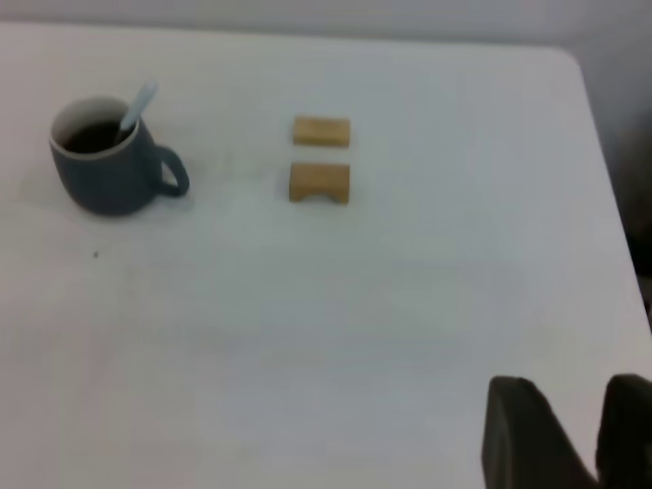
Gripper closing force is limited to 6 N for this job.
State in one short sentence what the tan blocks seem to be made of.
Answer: They seem to be made of wood.
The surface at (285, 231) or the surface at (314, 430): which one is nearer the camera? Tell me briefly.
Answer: The nearer one is the surface at (314, 430).
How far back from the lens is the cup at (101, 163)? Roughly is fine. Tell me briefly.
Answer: 547mm from the camera.
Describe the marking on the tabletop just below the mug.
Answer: a small dark speck
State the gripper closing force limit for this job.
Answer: 6 N
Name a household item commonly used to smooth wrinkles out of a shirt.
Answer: a clothes iron
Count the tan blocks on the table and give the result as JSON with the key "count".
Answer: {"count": 2}
